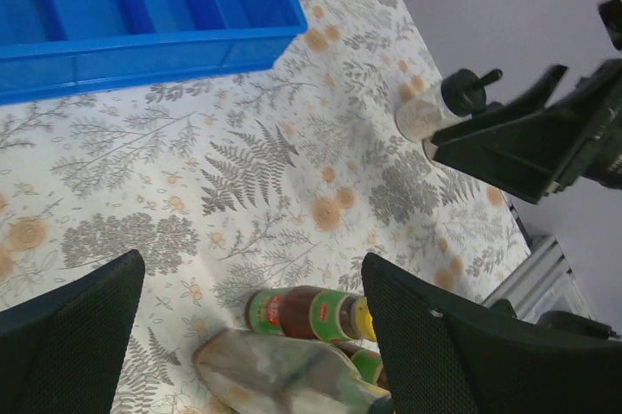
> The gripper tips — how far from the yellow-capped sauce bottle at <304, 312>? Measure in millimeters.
~171 mm
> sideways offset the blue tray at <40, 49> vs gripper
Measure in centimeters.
left 17.6 cm
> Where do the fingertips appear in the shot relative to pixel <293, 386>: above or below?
above
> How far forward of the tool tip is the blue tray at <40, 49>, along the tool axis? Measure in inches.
~8.2 in
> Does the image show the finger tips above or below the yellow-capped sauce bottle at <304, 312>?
above
